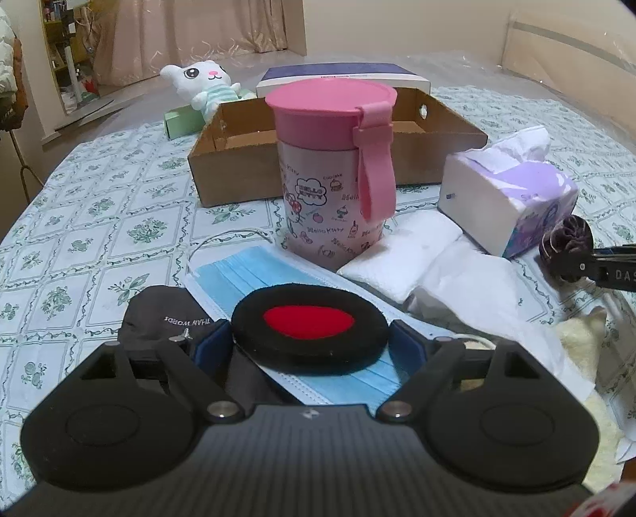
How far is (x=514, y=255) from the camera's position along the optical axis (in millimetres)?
221

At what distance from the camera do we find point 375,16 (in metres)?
1.063

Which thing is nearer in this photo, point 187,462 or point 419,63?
point 187,462

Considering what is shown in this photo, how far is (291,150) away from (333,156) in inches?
1.18

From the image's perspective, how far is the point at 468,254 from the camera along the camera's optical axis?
0.209m

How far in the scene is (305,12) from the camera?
101.5cm

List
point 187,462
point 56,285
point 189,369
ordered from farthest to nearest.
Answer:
point 56,285 → point 189,369 → point 187,462

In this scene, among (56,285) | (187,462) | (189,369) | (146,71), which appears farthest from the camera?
(146,71)

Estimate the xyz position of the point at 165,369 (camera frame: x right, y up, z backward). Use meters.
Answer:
(-0.044, -0.035, -0.077)

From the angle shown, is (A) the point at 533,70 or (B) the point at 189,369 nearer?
(B) the point at 189,369

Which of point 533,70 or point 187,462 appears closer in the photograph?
point 187,462

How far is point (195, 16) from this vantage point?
1.396 metres

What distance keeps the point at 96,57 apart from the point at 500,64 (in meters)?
2.680

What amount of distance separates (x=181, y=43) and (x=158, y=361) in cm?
218.3

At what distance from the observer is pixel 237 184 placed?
298 mm

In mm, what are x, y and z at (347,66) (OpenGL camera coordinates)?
(93, 469, -639)

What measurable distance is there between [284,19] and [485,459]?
2.126 metres

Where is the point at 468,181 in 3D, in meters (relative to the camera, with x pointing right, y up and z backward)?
(0.141, 0.063, -0.233)

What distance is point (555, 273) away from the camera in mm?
186

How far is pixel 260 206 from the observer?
1.011 feet

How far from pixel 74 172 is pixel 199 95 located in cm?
30.4

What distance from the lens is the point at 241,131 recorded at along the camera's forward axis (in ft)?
1.491

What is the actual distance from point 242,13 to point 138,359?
2.164 meters
